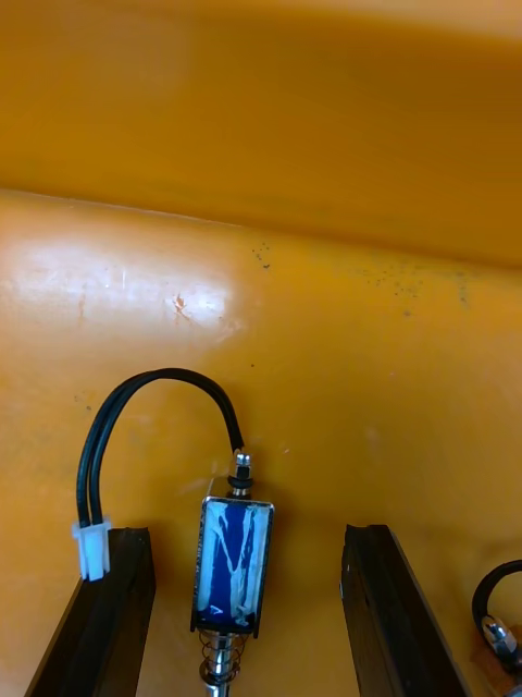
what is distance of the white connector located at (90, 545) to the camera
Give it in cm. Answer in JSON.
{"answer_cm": 6.7}

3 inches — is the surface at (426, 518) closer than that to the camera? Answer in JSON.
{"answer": false}

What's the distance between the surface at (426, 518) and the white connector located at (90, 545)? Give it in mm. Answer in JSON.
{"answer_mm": 82}

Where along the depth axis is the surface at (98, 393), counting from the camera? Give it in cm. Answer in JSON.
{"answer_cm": 10.8}

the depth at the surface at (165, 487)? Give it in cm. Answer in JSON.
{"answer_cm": 10.7}

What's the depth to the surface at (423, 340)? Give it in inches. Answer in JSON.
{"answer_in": 4.3}

